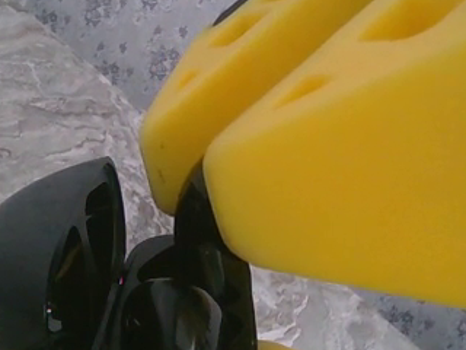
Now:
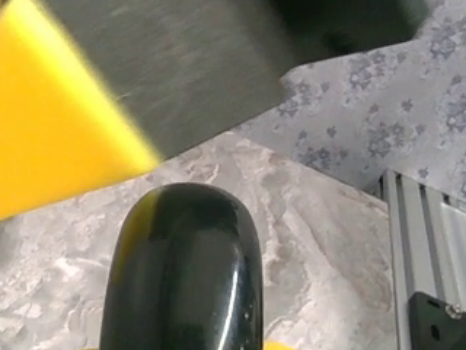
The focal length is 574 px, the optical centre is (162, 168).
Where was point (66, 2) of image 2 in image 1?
moved
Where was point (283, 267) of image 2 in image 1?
out of view
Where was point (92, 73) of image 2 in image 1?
moved
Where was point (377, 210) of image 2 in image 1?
out of view
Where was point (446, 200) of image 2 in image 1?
out of view
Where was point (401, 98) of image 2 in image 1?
out of view
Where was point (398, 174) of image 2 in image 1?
out of view
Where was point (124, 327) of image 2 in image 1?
on the gripper
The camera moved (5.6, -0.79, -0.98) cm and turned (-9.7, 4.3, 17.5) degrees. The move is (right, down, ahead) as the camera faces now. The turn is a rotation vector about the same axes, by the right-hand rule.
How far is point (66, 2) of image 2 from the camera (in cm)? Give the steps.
Match in image 1: it moved, so can't triangulate
Depth ≈ 8.3 cm
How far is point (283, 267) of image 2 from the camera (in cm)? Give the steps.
Match in image 1: out of view, so can't triangulate
Depth ≈ 46.6 cm
